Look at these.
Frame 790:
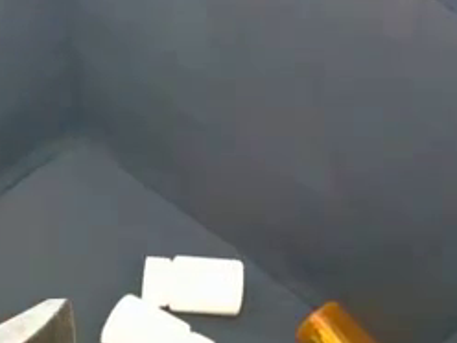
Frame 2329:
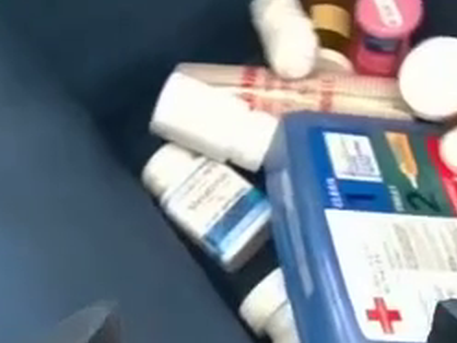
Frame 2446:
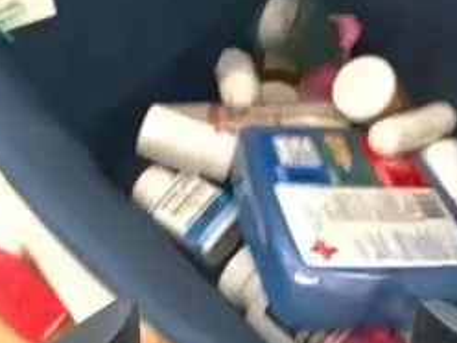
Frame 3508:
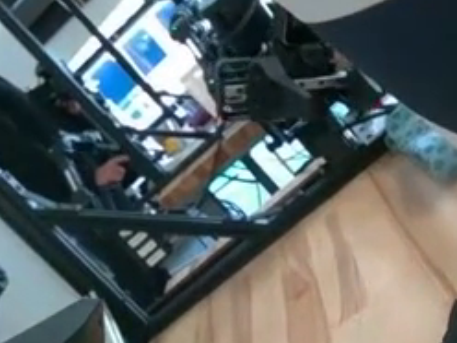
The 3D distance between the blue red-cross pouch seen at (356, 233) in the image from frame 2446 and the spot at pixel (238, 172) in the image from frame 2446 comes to 10.3 cm.
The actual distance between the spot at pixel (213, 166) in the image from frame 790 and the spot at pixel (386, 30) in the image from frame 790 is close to 17.5 cm.
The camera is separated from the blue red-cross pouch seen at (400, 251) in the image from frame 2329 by 28.9 cm.
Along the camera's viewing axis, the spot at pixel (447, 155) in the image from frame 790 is 32.3 cm out.
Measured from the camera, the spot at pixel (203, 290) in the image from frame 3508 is 80.0 cm away.
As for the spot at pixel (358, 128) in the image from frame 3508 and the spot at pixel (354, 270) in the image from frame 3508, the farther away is the spot at pixel (358, 128) in the image from frame 3508.
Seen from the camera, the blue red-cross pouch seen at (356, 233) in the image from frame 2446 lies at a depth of 34.9 cm.
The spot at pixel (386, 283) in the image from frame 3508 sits 49.4 cm from the camera.
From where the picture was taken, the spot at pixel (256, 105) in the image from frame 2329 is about 37.7 cm away.
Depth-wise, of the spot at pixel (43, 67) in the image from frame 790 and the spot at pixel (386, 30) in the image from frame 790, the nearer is the spot at pixel (386, 30) in the image from frame 790.
